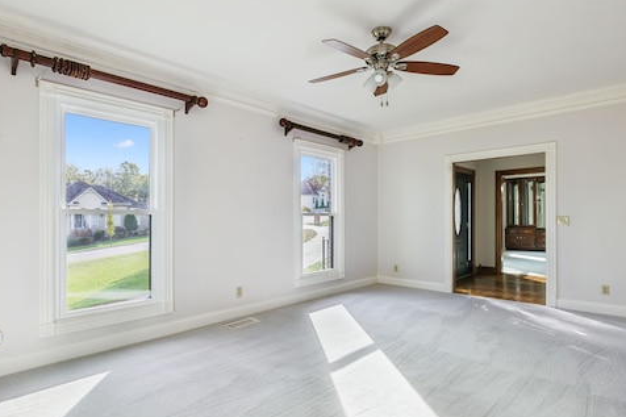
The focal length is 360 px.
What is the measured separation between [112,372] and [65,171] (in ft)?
5.39

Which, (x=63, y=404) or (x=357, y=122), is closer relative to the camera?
(x=63, y=404)

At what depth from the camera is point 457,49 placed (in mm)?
3207

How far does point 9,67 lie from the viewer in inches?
106

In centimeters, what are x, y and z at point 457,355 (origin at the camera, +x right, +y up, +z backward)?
(119, -123, -301)

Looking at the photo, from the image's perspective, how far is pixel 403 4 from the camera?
253 centimetres

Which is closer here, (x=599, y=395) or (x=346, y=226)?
(x=599, y=395)

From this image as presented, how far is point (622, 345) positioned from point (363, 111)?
3680 millimetres

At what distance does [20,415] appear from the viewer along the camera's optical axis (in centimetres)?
204

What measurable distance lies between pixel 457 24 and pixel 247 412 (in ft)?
10.0

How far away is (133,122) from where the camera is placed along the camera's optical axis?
3.39m

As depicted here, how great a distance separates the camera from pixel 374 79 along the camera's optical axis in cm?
309

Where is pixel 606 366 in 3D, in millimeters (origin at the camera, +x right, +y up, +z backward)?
(2234, -1207, -2786)

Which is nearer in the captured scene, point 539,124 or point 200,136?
point 200,136

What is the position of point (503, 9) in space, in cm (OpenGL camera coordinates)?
(132, 138, -263)

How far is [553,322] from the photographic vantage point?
3.91m

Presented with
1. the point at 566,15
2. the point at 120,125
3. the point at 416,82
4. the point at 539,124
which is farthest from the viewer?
the point at 539,124

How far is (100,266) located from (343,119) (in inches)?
145

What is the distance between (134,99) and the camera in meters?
3.34

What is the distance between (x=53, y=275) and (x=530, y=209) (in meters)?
12.0

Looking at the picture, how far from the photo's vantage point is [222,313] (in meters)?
3.94

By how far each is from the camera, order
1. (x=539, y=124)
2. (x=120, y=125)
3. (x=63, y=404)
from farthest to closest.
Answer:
(x=539, y=124) > (x=120, y=125) > (x=63, y=404)

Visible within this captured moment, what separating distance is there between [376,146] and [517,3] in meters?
3.75
